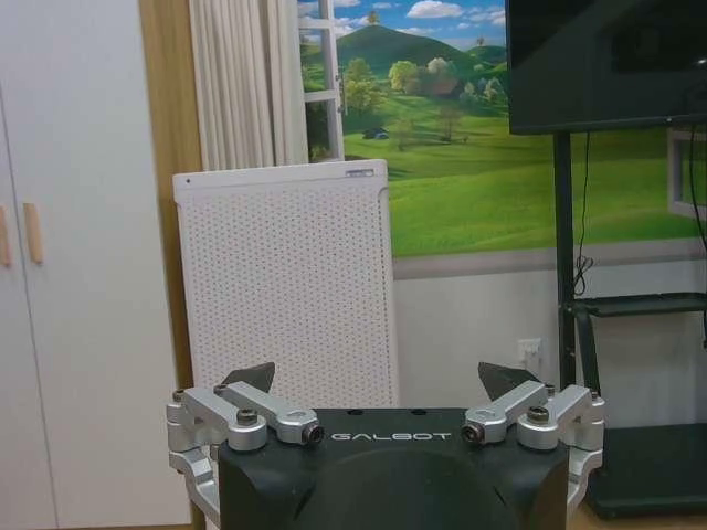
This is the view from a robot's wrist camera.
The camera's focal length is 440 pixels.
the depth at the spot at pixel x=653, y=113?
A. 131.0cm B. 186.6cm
A
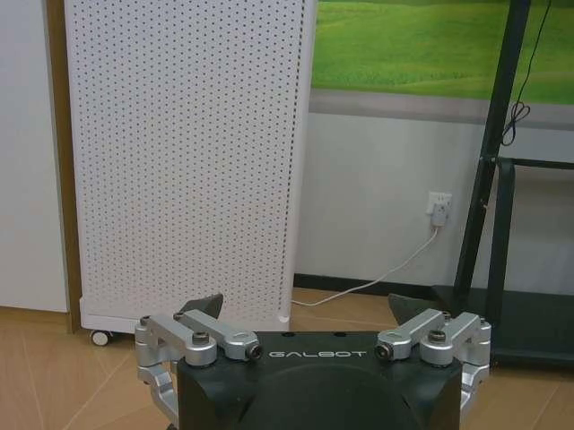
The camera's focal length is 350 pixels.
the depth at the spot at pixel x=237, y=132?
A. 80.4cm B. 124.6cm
A
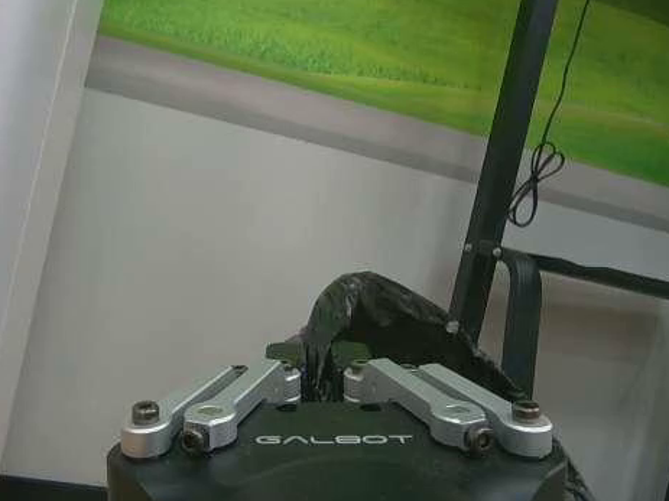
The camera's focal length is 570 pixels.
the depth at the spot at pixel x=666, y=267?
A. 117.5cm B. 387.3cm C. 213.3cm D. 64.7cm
A
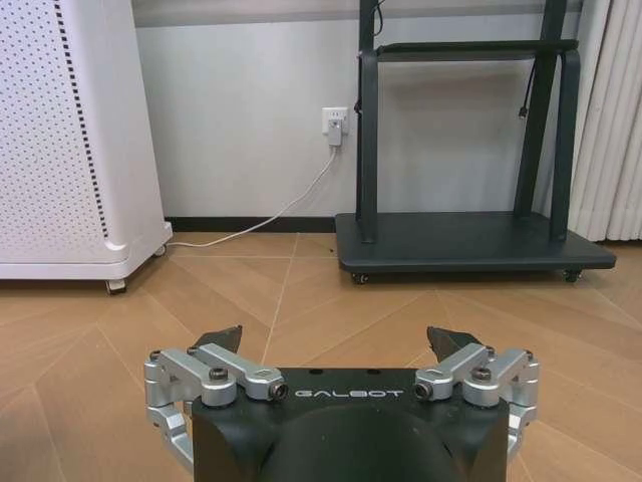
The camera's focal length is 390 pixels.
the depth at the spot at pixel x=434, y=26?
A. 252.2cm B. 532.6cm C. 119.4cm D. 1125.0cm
C
